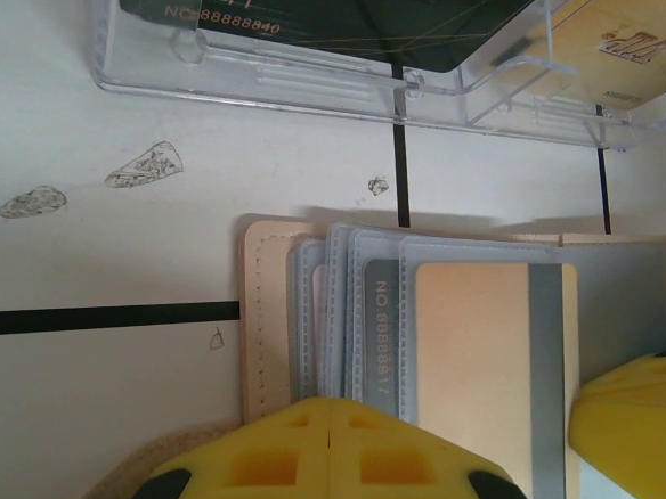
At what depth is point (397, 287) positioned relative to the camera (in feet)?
0.333

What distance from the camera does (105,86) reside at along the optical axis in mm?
87

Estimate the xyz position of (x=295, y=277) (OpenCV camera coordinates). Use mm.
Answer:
(-8, 6, 99)

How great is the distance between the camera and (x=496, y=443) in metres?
0.111

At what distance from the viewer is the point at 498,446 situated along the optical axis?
11.1 centimetres

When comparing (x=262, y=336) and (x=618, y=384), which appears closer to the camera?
(x=262, y=336)

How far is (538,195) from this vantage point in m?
0.153

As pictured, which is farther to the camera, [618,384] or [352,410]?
[618,384]

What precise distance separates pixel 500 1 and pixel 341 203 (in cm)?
5.9

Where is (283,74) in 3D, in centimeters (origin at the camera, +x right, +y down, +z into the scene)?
(-1.2, -4.2, 10.7)

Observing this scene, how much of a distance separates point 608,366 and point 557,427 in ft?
0.120

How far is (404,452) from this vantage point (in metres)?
0.070

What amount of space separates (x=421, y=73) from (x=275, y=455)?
10.8 cm

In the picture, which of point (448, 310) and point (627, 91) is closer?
point (448, 310)

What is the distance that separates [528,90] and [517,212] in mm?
43

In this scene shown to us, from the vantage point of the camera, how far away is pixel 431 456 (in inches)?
2.68

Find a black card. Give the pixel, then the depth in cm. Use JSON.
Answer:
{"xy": [336, 9], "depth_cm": 9.8}

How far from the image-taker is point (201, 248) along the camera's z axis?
0.093 m
